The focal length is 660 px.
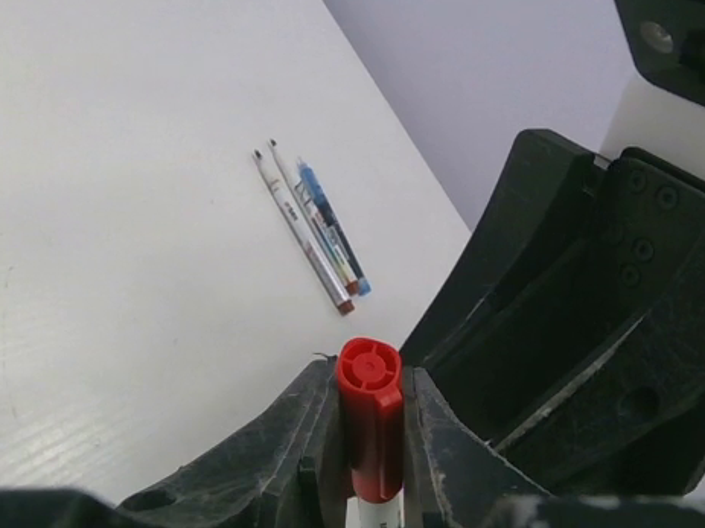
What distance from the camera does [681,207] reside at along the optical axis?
158mm

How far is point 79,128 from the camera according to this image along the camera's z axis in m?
0.365

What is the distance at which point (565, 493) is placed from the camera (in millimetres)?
161

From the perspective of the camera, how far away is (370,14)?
2.639 feet

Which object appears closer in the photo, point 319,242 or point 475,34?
point 319,242

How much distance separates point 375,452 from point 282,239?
1.099 ft

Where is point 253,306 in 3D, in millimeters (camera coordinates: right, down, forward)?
(-57, 25, 391)

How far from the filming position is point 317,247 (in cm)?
47.3

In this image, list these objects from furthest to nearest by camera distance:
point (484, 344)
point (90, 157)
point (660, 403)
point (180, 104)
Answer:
point (180, 104) > point (90, 157) > point (484, 344) > point (660, 403)

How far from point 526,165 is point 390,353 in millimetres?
81

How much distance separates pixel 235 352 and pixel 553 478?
234 millimetres

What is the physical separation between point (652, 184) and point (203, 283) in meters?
0.262

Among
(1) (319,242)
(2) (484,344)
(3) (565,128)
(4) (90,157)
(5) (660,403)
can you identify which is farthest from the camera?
(3) (565,128)

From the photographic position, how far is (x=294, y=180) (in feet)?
1.662

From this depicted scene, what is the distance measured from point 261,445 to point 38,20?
0.375 m

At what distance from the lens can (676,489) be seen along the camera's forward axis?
162 mm

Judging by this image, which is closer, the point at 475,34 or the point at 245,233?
the point at 245,233

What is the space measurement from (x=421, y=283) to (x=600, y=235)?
40.5 cm

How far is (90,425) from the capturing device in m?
0.272

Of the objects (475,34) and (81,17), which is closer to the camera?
(81,17)

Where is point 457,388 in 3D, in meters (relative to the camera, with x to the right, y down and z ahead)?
(0.029, 0.035, 0.180)

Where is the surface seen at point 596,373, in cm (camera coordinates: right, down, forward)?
(5.8, 2.6, 15.2)

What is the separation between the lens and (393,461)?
0.129 meters
